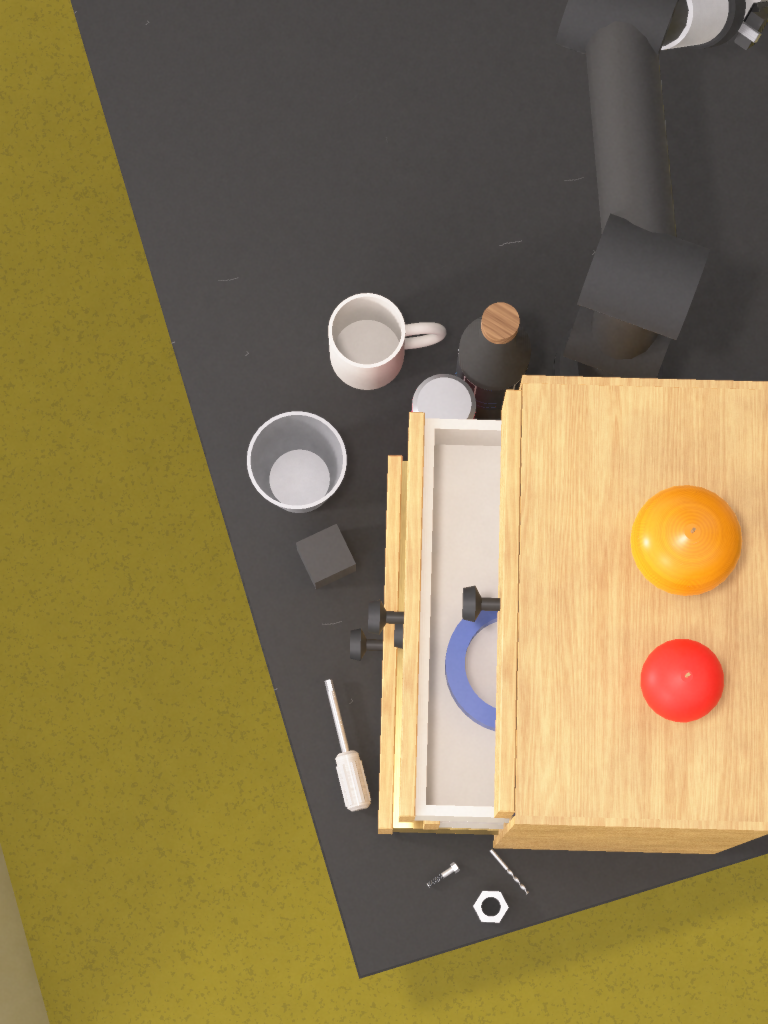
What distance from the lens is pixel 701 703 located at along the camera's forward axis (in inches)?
71.37

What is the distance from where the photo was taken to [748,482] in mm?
1890

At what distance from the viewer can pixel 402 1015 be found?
2.869 m

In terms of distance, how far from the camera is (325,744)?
2.201 m

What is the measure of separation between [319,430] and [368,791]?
311 mm

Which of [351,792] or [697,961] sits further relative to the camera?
[697,961]

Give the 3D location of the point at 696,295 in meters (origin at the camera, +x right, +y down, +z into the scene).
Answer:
(0.278, -0.193, 2.274)

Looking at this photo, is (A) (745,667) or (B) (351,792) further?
(B) (351,792)

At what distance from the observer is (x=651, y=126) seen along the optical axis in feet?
6.286

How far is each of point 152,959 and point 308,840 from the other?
220 mm

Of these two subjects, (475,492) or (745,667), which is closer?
(745,667)

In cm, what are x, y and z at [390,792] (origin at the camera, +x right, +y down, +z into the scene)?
(0.5, 23.2, 211.1)

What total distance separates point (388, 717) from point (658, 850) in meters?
0.256

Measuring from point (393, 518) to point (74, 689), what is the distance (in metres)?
0.885

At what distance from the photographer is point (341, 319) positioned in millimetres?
2224

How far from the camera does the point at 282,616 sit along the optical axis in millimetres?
2221

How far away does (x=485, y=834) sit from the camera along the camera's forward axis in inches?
85.85
